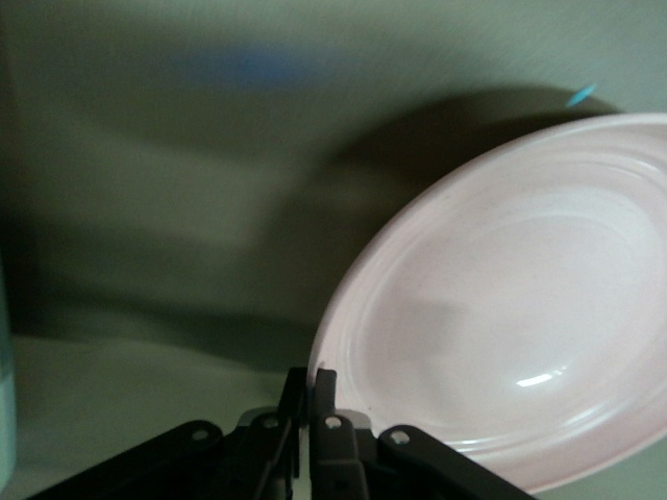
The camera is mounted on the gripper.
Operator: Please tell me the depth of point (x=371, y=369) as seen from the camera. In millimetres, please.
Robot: 167 millimetres
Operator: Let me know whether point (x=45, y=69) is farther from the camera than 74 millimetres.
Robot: yes
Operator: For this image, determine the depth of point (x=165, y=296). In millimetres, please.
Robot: 158 millimetres
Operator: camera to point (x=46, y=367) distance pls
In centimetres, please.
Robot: 16.8 centimetres
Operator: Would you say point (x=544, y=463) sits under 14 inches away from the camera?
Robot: yes
